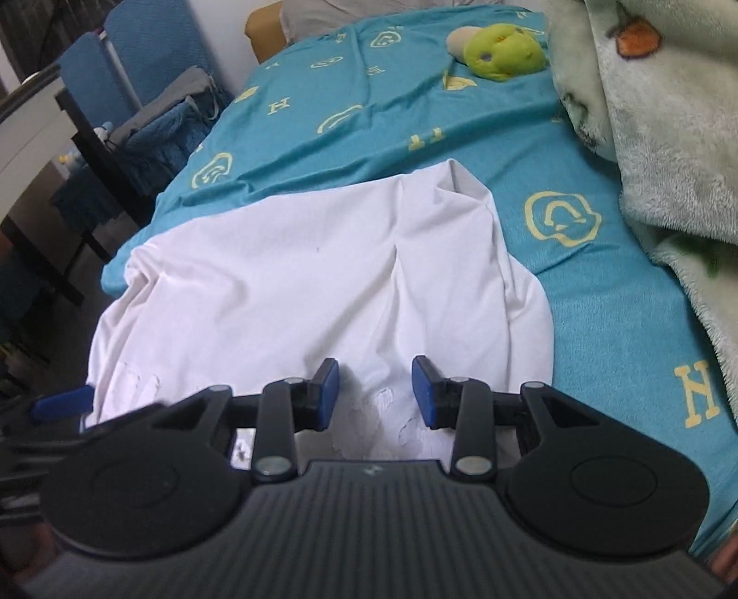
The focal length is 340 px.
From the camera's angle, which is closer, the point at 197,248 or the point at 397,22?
the point at 197,248

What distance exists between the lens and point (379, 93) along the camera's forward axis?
18.02 inches

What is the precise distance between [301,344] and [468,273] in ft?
0.288

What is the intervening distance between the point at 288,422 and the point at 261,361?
0.095 meters

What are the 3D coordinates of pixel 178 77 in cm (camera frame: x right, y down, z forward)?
(-76.3, -81.5, 98.2)

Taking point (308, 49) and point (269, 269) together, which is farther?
point (308, 49)

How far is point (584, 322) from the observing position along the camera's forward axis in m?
0.194

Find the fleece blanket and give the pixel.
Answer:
(668, 115)

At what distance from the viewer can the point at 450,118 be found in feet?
1.212

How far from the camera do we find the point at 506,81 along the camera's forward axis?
1.391ft

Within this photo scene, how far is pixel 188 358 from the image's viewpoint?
16.6 centimetres

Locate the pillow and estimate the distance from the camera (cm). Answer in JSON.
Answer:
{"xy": [313, 9], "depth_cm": 77.9}

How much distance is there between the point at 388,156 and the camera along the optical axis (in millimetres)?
304

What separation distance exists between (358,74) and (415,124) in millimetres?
268

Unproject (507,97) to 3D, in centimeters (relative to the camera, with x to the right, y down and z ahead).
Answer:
(18.0, -25.7, 39.0)

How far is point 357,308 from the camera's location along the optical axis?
0.580ft

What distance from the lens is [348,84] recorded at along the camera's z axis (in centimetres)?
51.6

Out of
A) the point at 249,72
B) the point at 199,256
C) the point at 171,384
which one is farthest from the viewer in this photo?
the point at 249,72

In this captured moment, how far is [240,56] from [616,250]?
139.2 centimetres
